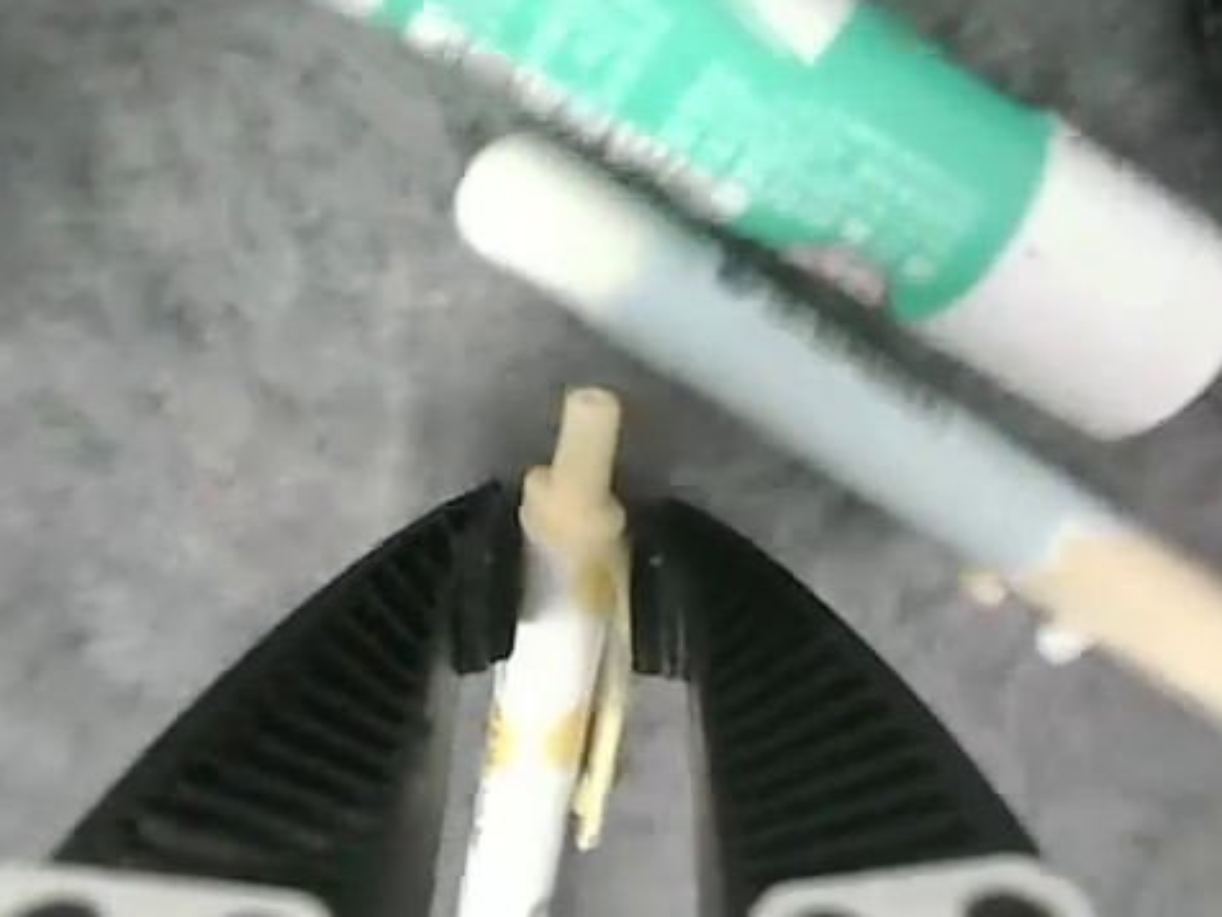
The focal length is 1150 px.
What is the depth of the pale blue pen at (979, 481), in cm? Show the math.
Physical size ≈ 1.2 cm
Endpoints: (939, 541), (1008, 439)
Size in the image = √((1008 - 939)² + (541 - 439)²) = 123 px
Distance = focal length × physical size / size in the image = 1150 × 1.2 / 123 = 11.2 cm
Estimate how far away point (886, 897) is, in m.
0.07
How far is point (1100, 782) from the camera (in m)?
0.13
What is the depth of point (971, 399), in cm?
11.4
